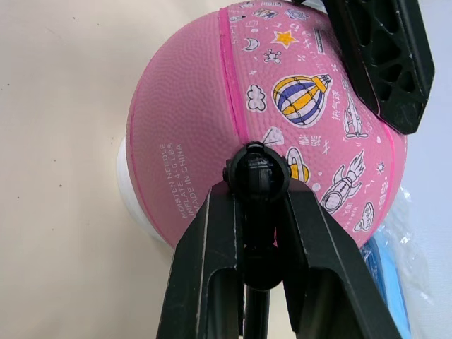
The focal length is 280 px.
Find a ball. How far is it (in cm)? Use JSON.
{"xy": [251, 72], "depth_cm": 10.3}
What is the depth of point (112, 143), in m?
0.220
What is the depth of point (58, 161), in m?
0.183
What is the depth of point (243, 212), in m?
0.079
